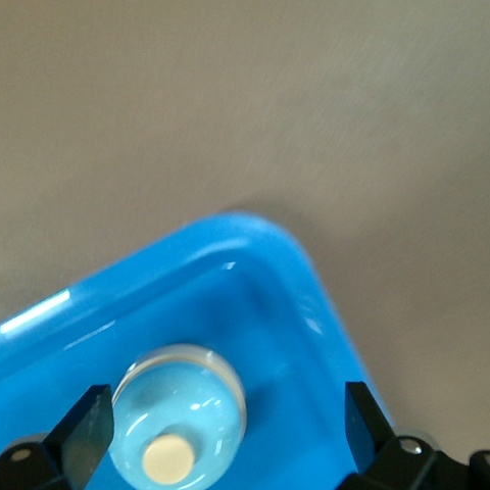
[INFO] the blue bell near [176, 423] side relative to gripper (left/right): left
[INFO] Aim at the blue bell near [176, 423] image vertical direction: down
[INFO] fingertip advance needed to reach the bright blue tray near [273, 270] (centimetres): 1.0
